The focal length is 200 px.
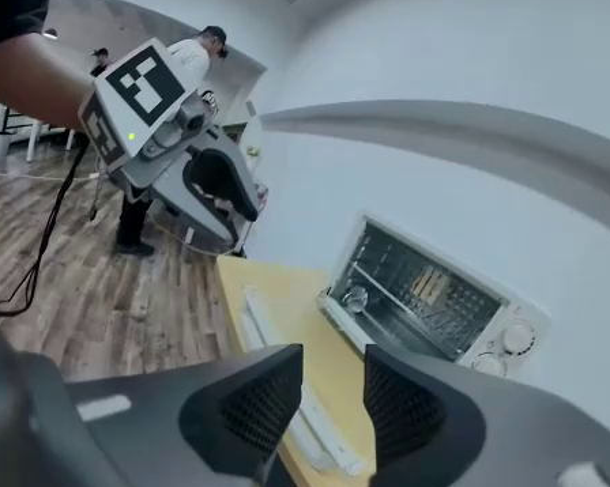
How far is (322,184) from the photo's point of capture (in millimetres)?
1286

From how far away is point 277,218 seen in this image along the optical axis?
5.537 ft

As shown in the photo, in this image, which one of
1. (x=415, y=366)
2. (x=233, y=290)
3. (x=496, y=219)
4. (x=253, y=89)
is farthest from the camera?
(x=253, y=89)

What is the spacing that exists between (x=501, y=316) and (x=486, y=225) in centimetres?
45.4

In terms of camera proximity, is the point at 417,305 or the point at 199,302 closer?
the point at 417,305

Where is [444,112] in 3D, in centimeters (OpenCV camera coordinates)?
(51.2, -50.8, 59.7)

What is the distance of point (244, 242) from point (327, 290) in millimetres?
1830

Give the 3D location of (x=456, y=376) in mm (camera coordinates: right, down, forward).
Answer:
(56, 51, 57)

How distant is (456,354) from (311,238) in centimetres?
97.5

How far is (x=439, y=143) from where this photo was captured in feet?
2.262

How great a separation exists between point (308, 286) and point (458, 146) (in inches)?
30.17

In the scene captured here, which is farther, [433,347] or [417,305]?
[417,305]

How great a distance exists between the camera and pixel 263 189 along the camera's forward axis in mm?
1982

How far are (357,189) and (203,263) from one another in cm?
145.7

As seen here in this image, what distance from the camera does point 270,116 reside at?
90.25 inches

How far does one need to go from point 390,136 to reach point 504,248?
740 mm

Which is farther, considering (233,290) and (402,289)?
(402,289)

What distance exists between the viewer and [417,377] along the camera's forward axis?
64mm

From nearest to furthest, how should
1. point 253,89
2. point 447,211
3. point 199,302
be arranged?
point 447,211 < point 199,302 < point 253,89

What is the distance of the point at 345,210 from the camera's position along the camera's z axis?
1065 millimetres

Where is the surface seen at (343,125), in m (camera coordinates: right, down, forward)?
(0.239, -0.779, 1.238)

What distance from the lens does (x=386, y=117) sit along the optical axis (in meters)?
0.921

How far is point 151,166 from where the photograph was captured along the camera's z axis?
6.23 inches
